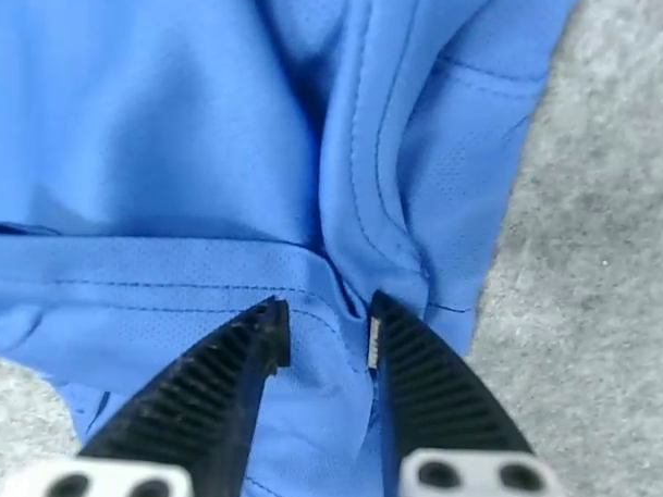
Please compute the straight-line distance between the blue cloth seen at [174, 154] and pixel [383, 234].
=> Approximately 5.1 centimetres.
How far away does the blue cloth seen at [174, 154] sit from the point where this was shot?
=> It's about 11.1 centimetres away.
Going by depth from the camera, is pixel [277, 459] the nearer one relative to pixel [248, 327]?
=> No.
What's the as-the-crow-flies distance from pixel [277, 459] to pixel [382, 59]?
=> roughly 12.2 centimetres
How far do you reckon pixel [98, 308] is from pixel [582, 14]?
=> 13.0 centimetres or so.
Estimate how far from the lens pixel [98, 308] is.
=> Around 12.5 centimetres.
